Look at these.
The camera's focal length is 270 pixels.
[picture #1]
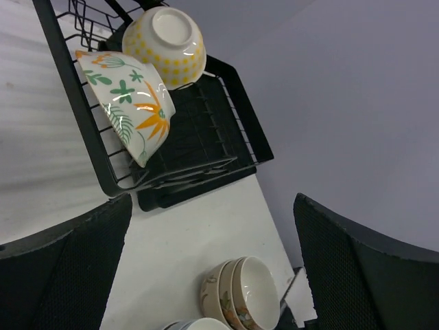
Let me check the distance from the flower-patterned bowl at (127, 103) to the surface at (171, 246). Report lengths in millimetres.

308 millimetres.

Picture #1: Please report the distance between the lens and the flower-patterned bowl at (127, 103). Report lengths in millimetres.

215 millimetres.

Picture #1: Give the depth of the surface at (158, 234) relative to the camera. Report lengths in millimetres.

446 millimetres.

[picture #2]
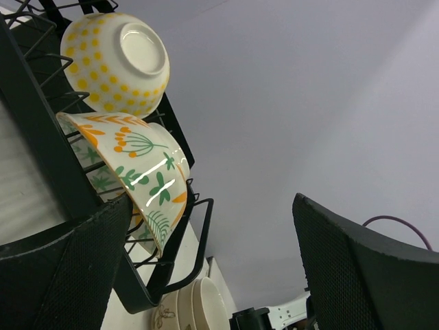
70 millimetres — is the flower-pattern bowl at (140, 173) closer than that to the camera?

No.

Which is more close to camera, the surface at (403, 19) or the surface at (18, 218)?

The surface at (18, 218).

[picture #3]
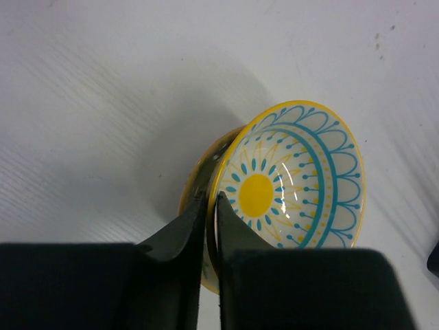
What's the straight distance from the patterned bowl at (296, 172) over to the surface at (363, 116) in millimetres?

160 millimetres.

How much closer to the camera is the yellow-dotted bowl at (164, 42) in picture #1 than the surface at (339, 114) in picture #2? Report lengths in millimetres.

478 millimetres.

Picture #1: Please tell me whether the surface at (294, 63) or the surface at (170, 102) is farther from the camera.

The surface at (294, 63).

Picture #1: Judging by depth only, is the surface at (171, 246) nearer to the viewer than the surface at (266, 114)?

Yes.

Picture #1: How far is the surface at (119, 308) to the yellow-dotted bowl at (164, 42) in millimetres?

347 millimetres.

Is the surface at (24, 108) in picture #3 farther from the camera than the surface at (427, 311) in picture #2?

Yes.

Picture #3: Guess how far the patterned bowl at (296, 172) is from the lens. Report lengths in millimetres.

199 millimetres.

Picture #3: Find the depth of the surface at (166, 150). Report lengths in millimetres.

202 millimetres.

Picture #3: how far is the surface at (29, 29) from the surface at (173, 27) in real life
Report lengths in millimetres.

91 millimetres.

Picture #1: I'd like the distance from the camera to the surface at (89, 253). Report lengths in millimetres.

108 millimetres.

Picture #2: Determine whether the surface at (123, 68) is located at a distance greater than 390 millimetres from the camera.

No.

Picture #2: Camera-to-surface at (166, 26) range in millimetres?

782 millimetres.

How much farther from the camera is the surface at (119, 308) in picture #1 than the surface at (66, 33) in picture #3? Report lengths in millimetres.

178 millimetres.

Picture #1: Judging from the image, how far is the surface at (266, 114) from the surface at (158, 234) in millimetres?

573 millimetres.

